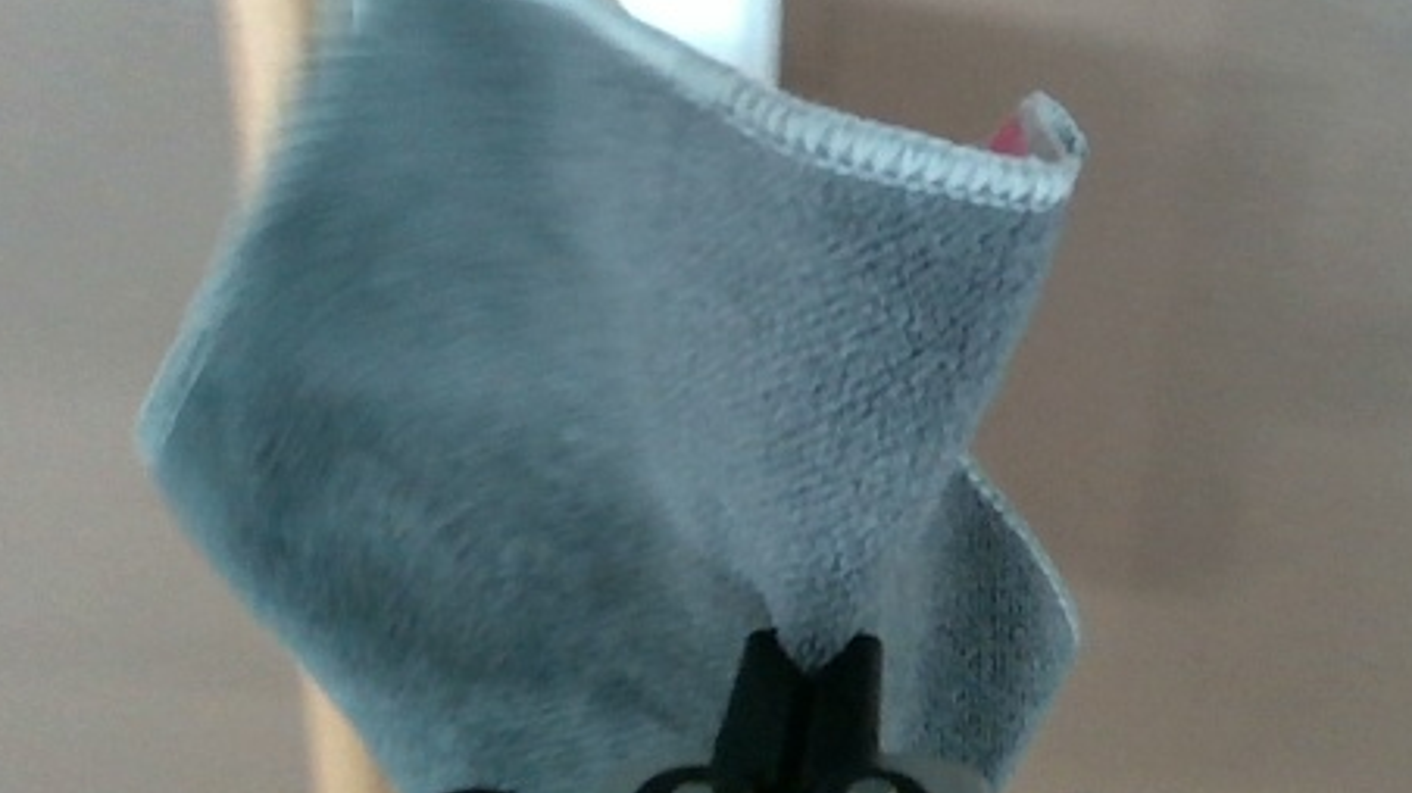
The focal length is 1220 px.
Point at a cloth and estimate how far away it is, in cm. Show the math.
Position in the image: (582, 369)
Edges: (190, 306), (1026, 529)
Span in pixels = √((1026 - 190)² + (529 - 306)²) = 865 px
Real span ≈ 12.9 cm
Depth = focal length · real span / span in pixels = 1220 · 12.9 / 865 = 18.2 cm
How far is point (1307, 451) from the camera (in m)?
0.357
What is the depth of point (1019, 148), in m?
0.167
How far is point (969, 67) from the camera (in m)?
0.324
